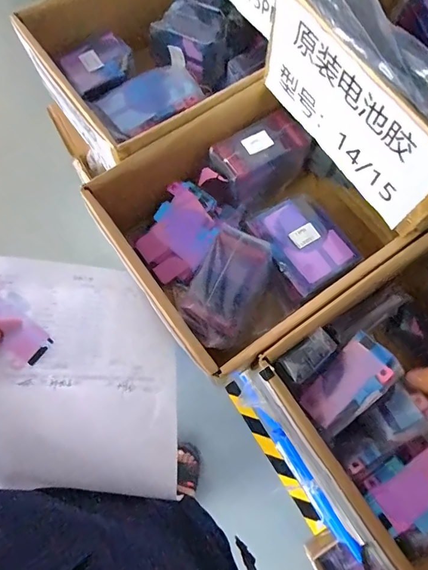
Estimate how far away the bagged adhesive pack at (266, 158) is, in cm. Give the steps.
Edges: (230, 191), (310, 136)
Physical span ≈ 10.9 cm
Apparent span = √((310 − 230)² + (191 − 136)²) = 97 px
Focal length ≈ 390 px
Distance = focal length × physical span / apparent span = 390 × 10.9 / 97 = 43.8 cm
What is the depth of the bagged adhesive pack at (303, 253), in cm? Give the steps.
Edges: (275, 204), (334, 279)
Physical span ≈ 10.0 cm
Apparent span = √((334 − 275)² + (279 − 204)²) = 95 px
Distance = focal length × physical span / apparent span = 390 × 10.0 / 95 = 41.1 cm
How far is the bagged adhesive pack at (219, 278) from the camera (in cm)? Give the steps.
Edges: (265, 241), (201, 343)
Physical span ≈ 11.3 cm
Apparent span = √((265 − 201)² + (343 − 241)²) = 120 px
Distance = focal length × physical span / apparent span = 390 × 11.3 / 120 = 36.7 cm
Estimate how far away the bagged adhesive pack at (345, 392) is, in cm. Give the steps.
Edges: (313, 421), (386, 349)
Physical span ≈ 9.2 cm
Apparent span = √((386 − 313)² + (421 − 349)²) = 103 px
Distance = focal length × physical span / apparent span = 390 × 9.2 / 103 = 34.8 cm
